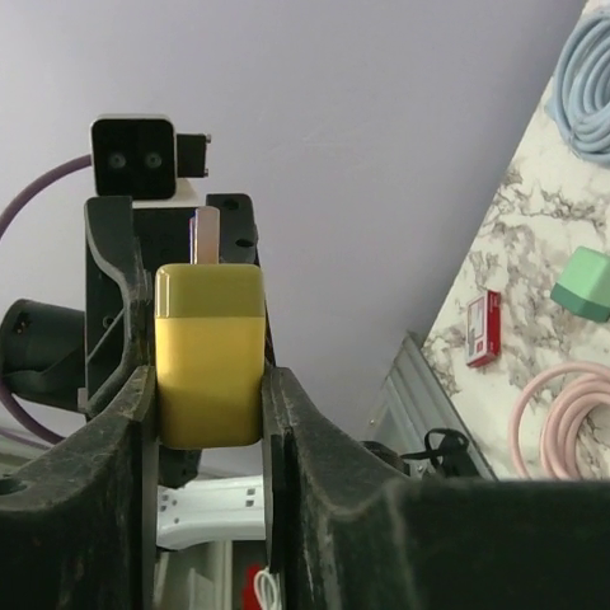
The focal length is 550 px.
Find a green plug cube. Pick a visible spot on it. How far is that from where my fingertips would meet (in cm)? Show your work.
Where the fingertips would meet: pixel (217, 377), depth ≈ 14.9 cm
Green plug cube: pixel (596, 276), depth ≈ 38.9 cm
Ahead = object depth - fingertip depth = 38.9 - 14.9 = 24.0 cm
Right of the fingertips ≈ 25.9 cm
Down from the fingertips ≈ -4.1 cm
Straight-line distance = sqrt(ahead^2 + right^2 + down^2) = sqrt(24.0^2 + 25.9^2 + (-4.1)^2) = 35.5 cm
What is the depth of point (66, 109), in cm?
60.6
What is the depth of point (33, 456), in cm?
76.9
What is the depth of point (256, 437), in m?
0.133
